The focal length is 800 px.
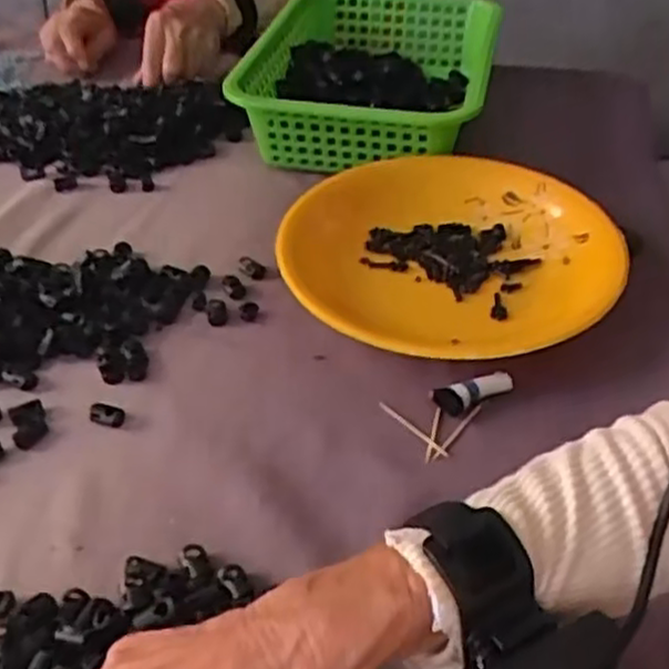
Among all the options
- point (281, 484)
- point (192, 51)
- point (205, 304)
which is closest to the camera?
point (281, 484)

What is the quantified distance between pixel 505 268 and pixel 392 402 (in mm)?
165

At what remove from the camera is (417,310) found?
56.6 centimetres

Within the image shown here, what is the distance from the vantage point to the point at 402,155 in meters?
0.687

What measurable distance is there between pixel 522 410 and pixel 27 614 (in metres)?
0.299

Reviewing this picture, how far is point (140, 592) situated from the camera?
1.286 ft

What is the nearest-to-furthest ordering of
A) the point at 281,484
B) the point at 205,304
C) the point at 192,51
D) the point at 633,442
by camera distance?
the point at 633,442
the point at 281,484
the point at 205,304
the point at 192,51

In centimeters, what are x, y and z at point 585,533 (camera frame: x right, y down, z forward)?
(10.5, 8.4, 33.2)

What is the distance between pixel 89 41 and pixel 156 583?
0.725 metres

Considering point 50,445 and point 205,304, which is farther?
point 205,304

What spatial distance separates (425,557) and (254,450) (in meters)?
0.184

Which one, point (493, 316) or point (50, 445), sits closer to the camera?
point (50, 445)

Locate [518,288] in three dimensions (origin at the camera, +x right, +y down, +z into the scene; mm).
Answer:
(136, -34, 589)

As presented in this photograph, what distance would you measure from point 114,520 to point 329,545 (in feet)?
0.388

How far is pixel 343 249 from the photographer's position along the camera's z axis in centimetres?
60.8

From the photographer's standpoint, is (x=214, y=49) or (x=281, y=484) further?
(x=214, y=49)

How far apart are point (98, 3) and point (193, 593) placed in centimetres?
78.6

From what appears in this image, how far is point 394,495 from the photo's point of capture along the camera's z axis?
45.6 cm

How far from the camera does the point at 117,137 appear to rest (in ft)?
2.489

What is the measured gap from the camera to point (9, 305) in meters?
0.565

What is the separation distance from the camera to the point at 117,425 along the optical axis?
1.644 feet

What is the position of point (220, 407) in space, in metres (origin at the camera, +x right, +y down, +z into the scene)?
(-0.071, 0.046, 0.507)

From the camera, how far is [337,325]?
51.4 centimetres
